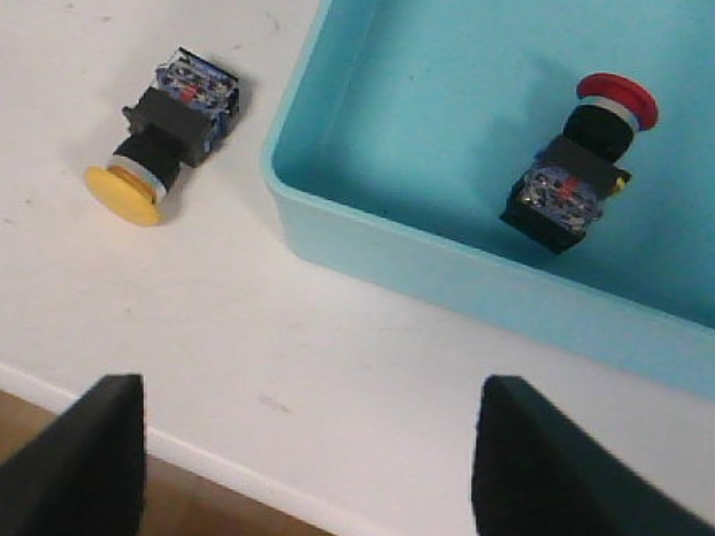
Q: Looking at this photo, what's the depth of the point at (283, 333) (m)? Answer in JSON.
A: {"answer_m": 0.36}
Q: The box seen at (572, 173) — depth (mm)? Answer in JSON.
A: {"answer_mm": 357}
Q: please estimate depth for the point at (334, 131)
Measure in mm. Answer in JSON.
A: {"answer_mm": 382}
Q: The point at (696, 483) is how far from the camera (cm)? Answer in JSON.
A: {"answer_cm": 36}
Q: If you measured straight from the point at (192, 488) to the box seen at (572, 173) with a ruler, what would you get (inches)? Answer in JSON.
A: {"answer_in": 39}
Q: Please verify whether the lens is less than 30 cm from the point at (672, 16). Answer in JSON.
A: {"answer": false}
